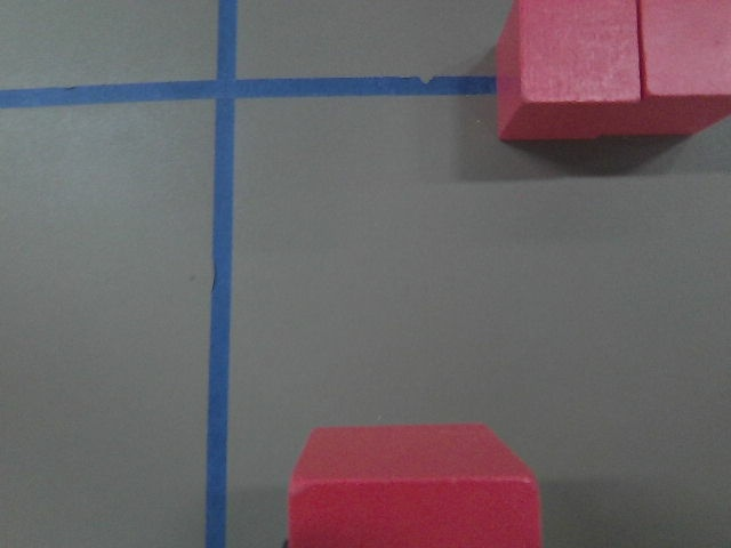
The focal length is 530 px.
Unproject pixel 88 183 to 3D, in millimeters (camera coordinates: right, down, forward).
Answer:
(-143, -48, 274)

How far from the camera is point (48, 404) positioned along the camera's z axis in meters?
0.267

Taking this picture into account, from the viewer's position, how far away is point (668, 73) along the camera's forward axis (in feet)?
0.718

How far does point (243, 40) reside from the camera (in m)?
0.277

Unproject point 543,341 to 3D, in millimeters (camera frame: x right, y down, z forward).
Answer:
(88, 33, 263)

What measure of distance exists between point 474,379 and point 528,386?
0.087 ft

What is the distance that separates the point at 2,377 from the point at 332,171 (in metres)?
0.198

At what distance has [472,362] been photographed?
0.264 metres

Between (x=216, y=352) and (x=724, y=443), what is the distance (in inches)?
10.01

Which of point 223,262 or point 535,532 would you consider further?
point 223,262

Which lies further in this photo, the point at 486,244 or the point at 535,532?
the point at 486,244

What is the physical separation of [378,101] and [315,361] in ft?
0.450

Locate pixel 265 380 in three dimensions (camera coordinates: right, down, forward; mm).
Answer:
(-50, 52, 266)

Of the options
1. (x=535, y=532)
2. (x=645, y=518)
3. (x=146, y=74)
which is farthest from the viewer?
(x=146, y=74)

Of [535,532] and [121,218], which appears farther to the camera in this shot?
[121,218]

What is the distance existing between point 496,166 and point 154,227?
17.7 centimetres

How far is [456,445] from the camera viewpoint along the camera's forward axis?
5.56 inches

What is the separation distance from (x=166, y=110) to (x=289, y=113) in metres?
0.064

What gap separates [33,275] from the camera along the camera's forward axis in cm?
27.2

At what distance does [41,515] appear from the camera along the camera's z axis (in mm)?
264

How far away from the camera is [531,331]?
0.866 ft

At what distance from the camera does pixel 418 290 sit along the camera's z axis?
267 mm

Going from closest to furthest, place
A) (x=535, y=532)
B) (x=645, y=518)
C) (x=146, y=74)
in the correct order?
1. (x=535, y=532)
2. (x=645, y=518)
3. (x=146, y=74)
